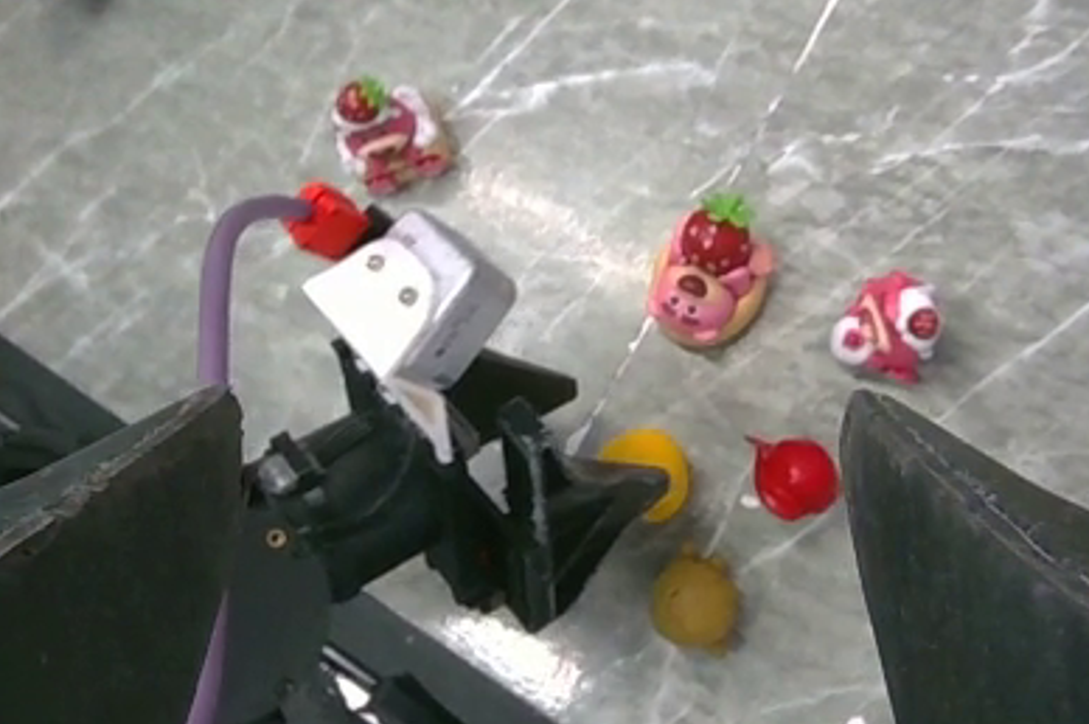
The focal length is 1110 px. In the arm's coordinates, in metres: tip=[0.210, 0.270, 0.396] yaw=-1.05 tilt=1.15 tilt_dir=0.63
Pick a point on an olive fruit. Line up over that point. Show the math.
Olive fruit: at (697, 599)
Going straight down, the gripper lands at: (767, 533)
Gap right in the picture: about -0.025 m
Gap up in the picture: about -0.028 m
Picture right, in the arm's axes = (cos(yaw), sin(yaw)) = (cos(-1.05), sin(-1.05)) = (0.498, -0.867)
Picture up, in the arm's axes = (-sin(yaw), cos(yaw)) = (0.867, 0.498)
Move = gap right * picture right + gap up * picture up = -0.025 * (0.498, -0.867) + (-0.028) * (0.867, 0.498) = (-0.037, 0.008) m
New position = tip + move = (0.210, 0.270) + (-0.037, 0.008) = (0.173, 0.278) m
Length of the move = sqrt((-0.037)^2 + 0.008^2) = 0.038 m
Lined up before the move (within 0.02 m)? 0.038 >= 0.02, so no
